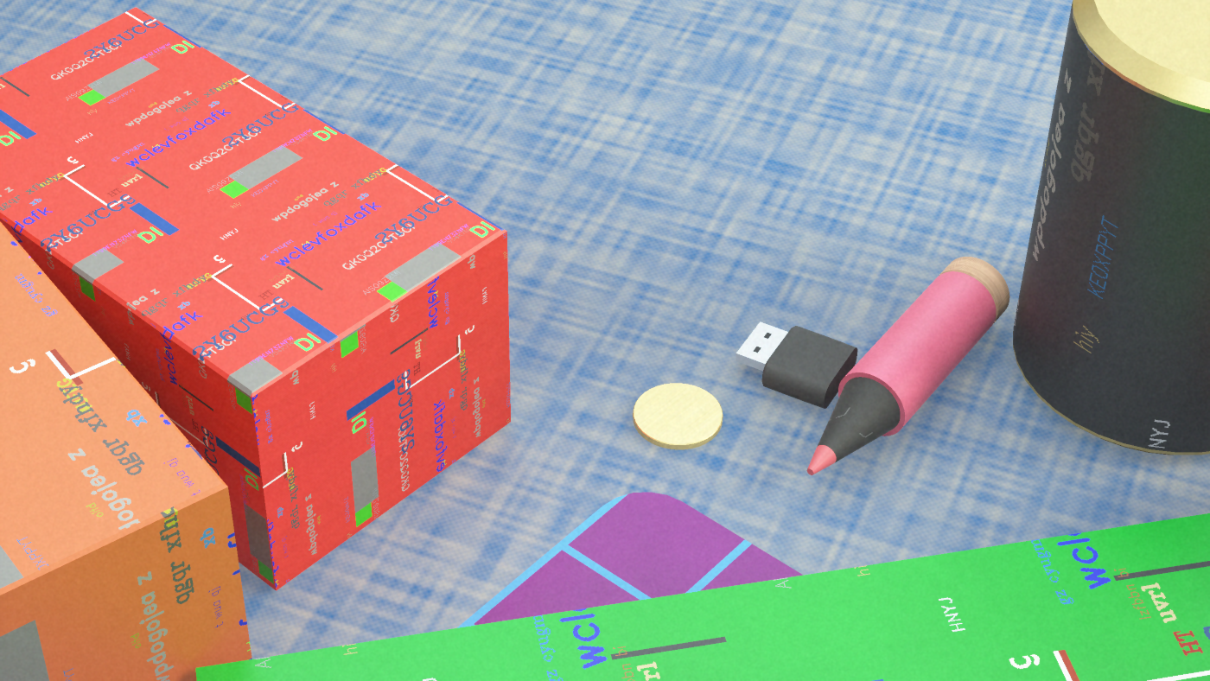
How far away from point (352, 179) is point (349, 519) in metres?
0.08

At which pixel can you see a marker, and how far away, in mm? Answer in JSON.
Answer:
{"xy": [913, 358], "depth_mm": 550}

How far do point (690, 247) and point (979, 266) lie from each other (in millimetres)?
81

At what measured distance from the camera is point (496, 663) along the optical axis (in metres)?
0.46

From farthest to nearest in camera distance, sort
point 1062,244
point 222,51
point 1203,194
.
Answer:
1. point 222,51
2. point 1062,244
3. point 1203,194

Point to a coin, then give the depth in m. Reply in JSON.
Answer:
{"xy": [678, 416], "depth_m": 0.557}

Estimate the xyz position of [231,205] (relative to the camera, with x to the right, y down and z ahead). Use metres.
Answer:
(-0.087, -0.032, 0.520)

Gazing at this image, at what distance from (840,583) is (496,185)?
194 mm

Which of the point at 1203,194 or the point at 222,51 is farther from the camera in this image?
the point at 222,51

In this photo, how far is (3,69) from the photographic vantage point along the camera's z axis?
0.67 m

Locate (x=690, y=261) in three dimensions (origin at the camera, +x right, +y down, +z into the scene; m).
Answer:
(0.023, -0.022, 0.605)

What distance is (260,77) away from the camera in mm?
667

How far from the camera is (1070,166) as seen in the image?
0.52 m

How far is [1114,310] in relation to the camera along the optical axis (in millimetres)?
525

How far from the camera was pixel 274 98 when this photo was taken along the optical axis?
0.55 metres

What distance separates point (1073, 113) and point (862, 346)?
0.317ft

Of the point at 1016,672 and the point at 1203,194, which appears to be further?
the point at 1203,194

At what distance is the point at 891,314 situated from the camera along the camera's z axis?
590 millimetres

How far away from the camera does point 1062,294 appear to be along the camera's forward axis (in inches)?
21.13
